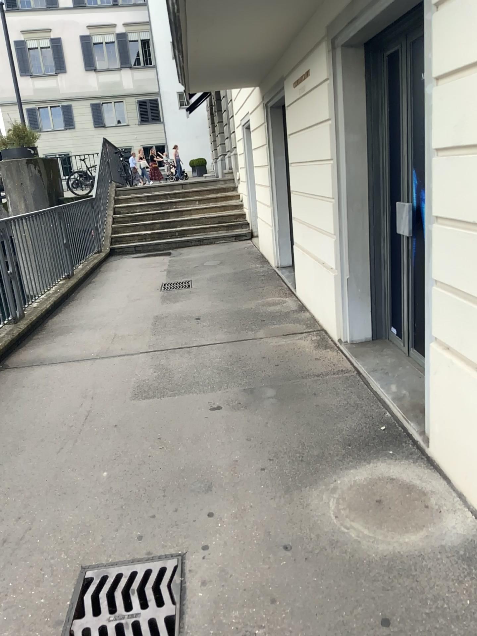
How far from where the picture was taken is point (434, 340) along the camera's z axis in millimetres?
2361

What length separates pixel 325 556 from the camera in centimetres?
197

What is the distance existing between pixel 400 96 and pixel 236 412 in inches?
85.5

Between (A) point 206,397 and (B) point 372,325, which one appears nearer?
(A) point 206,397

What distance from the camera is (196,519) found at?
2271 mm

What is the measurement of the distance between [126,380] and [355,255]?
191cm

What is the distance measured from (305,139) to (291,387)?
2204 millimetres

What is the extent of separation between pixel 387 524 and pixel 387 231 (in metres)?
2.22

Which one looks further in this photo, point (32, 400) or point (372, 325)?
point (372, 325)

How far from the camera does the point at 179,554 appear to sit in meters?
2.07

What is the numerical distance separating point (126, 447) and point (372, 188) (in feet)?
7.88

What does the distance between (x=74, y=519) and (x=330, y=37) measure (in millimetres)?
3270

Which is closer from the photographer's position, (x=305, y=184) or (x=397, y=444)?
(x=397, y=444)

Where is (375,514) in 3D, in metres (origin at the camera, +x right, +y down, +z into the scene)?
(0.56, 0.83, 2.16)

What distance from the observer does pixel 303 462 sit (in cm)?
260

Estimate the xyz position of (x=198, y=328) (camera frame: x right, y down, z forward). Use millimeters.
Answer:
(-360, 158, 4910)

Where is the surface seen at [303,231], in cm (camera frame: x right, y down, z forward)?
(62, -75, 495)

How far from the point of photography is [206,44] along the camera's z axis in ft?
14.8

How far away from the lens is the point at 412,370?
11.5 feet

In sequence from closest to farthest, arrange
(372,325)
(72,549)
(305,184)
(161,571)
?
1. (161,571)
2. (72,549)
3. (372,325)
4. (305,184)

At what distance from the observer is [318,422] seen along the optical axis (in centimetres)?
297

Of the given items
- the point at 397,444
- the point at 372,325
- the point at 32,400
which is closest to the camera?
the point at 397,444

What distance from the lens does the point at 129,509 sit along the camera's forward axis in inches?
93.7
